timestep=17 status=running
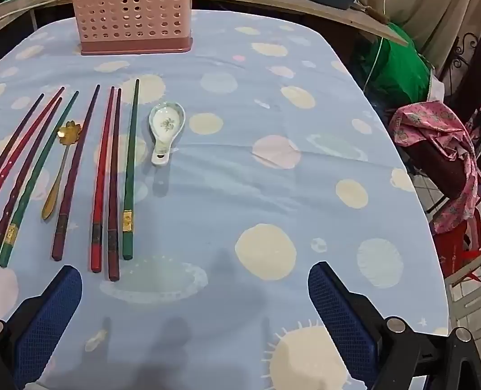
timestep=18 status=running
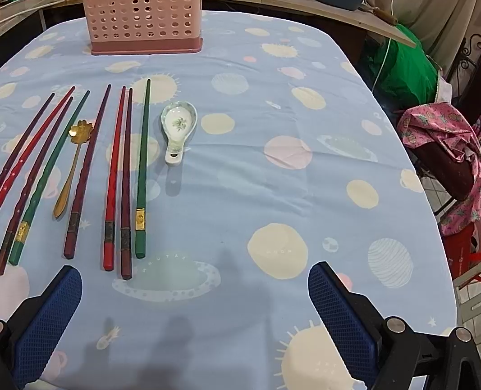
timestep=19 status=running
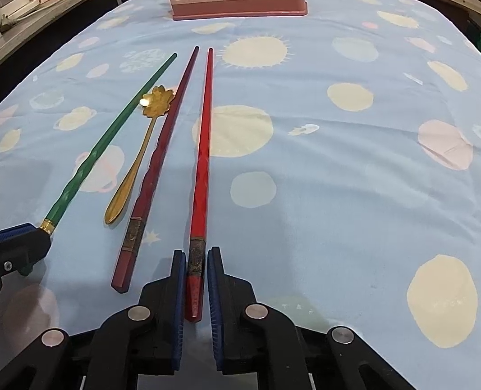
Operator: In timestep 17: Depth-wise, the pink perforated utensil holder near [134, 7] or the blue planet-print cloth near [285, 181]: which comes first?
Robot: The blue planet-print cloth
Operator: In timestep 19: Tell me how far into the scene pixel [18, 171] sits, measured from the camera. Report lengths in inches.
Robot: 7.2 inches
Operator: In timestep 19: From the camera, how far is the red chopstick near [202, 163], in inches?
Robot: 6.4 inches
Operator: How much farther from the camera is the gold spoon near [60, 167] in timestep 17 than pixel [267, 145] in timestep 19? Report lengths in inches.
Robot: 2.3 inches
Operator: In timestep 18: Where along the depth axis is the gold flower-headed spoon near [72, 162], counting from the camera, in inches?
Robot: 9.3 inches
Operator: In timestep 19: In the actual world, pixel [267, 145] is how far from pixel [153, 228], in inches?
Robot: 3.3 inches
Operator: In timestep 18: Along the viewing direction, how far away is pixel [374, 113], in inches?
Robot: 13.9 inches
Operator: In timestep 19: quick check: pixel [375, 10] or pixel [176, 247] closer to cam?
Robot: Pixel [176, 247]
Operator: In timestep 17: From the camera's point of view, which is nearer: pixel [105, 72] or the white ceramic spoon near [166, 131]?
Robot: The white ceramic spoon near [166, 131]
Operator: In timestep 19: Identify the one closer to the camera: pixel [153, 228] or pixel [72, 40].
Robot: Pixel [153, 228]
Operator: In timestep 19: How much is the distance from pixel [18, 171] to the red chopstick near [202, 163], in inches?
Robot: 6.6 inches
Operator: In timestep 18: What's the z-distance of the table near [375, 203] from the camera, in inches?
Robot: 9.9 inches
